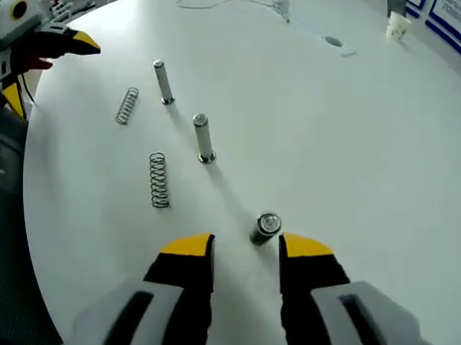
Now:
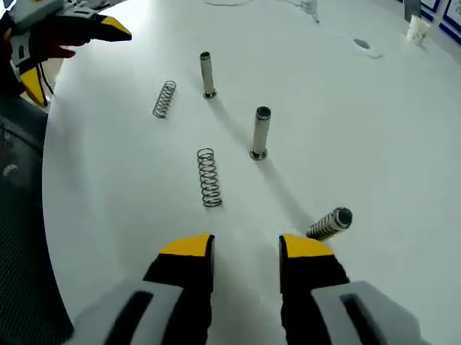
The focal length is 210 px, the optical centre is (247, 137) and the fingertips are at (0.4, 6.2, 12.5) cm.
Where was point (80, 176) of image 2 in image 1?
[56, 181]
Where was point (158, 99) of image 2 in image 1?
[121, 106]
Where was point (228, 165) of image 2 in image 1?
[178, 168]
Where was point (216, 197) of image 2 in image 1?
[164, 199]
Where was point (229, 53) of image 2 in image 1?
[200, 54]
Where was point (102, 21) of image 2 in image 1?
[73, 36]
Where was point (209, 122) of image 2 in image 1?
[166, 127]
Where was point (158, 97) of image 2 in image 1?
[121, 105]
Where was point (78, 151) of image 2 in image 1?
[54, 157]
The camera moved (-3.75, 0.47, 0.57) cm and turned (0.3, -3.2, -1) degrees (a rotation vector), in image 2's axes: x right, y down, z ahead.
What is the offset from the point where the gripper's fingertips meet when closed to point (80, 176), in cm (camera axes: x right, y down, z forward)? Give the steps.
In image 1: (56, 181)
Lens distortion: too large to triangulate
Depth by eye ≈ 17.1 cm
Right of the camera ≈ -18.1 cm
Down from the camera ≈ 4.3 cm
Offset = (right, down, depth) − fingertips = (-18.1, 4.3, 17.1) − (0.4, 6.2, 12.5) = (-18.5, -1.9, 4.6) cm
If I closed now, would that point be between the fingertips? no
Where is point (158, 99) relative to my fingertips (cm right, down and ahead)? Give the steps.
In image 1: (121, 106)
Lens distortion: too large to triangulate
Depth by eye ≈ 22.2 cm
Right of the camera ≈ -10.1 cm
Down from the camera ≈ -4.3 cm
Offset = (right, down, depth) − fingertips = (-10.1, -4.3, 22.2) − (0.4, 6.2, 12.5) = (-10.5, -10.5, 9.7) cm
If I closed now, would that point be between the fingertips? no
